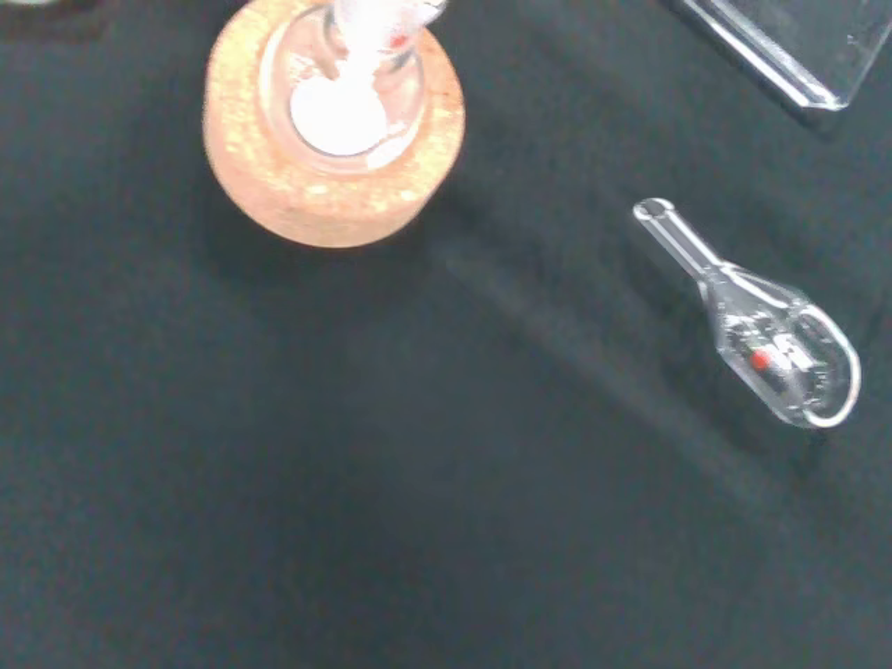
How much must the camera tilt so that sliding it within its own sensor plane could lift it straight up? Approx. 67°
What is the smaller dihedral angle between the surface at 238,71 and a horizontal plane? Approx. 11°
